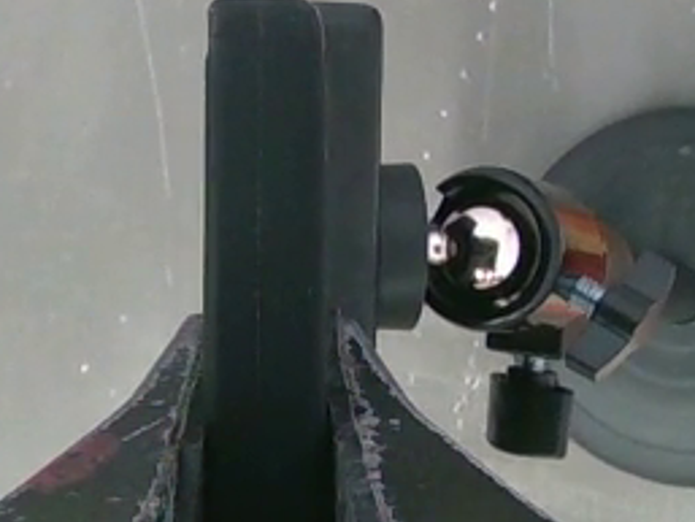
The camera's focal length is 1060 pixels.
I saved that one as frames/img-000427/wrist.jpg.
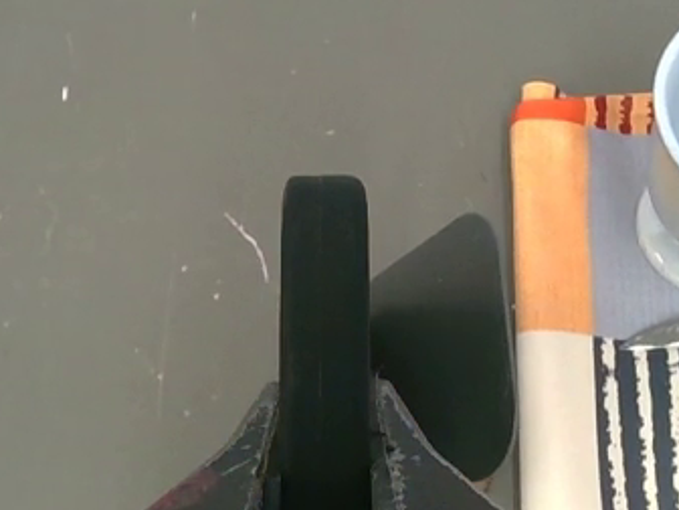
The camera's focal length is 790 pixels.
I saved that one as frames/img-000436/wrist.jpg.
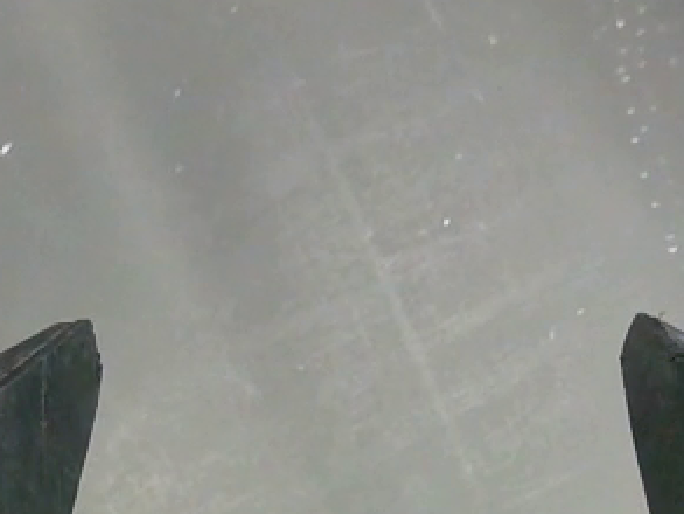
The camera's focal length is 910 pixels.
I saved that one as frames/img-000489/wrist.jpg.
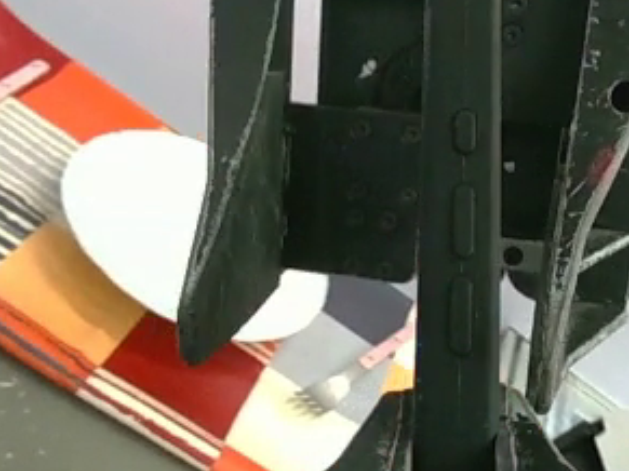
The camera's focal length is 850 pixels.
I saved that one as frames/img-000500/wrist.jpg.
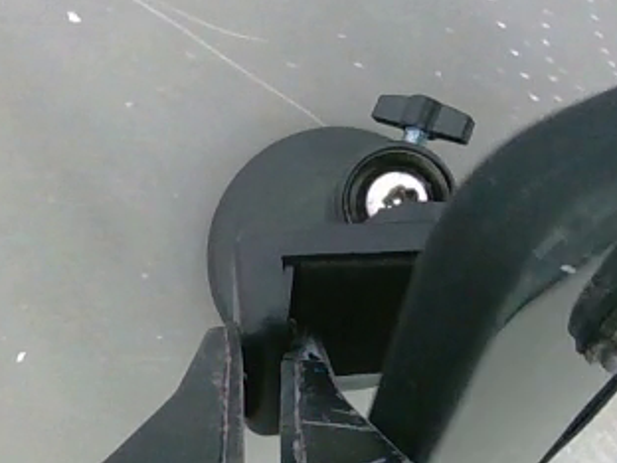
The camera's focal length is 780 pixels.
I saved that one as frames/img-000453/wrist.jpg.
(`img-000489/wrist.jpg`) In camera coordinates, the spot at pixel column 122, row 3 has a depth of 0.33 metres.
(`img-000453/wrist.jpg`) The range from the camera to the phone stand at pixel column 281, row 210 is 0.33 metres.
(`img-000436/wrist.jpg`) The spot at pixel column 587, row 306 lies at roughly 0.31 metres from the camera.
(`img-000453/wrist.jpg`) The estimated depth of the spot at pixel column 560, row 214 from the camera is 0.08 metres.
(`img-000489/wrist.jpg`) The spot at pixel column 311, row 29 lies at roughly 0.35 metres from the camera.
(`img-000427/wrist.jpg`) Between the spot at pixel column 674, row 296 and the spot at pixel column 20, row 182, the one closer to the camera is the spot at pixel column 674, row 296.
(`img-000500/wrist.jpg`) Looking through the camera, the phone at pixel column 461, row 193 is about 0.12 metres away.
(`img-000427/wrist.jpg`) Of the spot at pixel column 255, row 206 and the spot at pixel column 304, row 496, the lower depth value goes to the spot at pixel column 304, row 496.
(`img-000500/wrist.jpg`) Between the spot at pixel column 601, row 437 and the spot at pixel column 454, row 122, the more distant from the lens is the spot at pixel column 601, row 437.
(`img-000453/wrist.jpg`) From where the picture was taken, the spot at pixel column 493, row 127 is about 0.36 metres away.
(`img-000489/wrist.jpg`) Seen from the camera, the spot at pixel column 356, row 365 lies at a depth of 0.36 metres.
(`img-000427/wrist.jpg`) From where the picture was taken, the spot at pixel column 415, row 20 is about 0.36 metres away.
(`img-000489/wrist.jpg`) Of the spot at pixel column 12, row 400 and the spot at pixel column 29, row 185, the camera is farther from the spot at pixel column 29, row 185.
